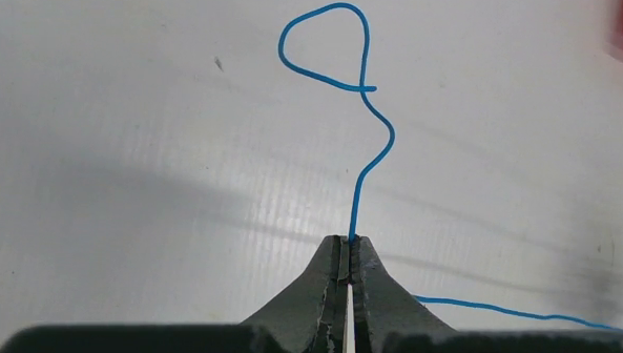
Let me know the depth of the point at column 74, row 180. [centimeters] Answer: Depth: 22.8 cm.
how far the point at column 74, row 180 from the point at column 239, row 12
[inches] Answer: Estimated: 4.6 in.
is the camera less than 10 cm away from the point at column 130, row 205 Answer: no
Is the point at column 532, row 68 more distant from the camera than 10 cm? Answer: yes
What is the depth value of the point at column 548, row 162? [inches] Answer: Approximately 12.4 in.
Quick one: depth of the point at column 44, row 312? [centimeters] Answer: Roughly 22.4 cm.
